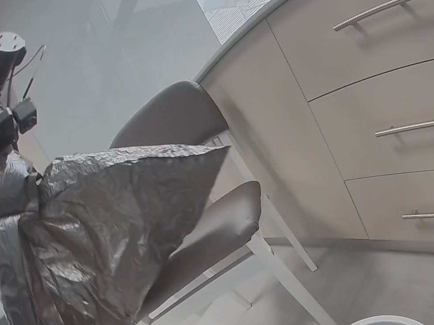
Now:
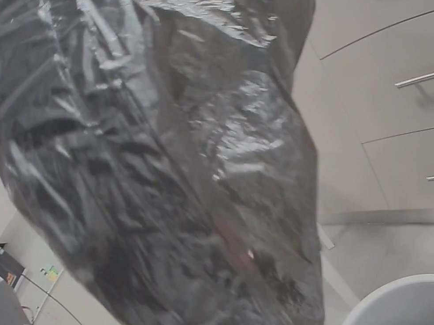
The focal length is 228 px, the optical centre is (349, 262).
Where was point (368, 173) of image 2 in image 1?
[349, 206]
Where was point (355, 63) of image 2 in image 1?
[339, 108]
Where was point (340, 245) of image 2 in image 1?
[323, 268]
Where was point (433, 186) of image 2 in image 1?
[409, 222]
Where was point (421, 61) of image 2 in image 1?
[400, 111]
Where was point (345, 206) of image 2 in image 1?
[328, 233]
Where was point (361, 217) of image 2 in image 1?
[344, 241]
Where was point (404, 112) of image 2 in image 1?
[383, 156]
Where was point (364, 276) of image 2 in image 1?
[344, 300]
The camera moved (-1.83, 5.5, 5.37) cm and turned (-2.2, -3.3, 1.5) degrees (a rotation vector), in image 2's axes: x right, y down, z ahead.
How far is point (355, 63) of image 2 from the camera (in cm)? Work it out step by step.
In image 1: (339, 108)
Lens distortion: too large to triangulate
Depth by eye ≈ 37.8 cm
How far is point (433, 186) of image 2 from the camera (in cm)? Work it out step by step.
In image 1: (409, 222)
Lens distortion: too large to triangulate
Depth by eye ≈ 55.0 cm
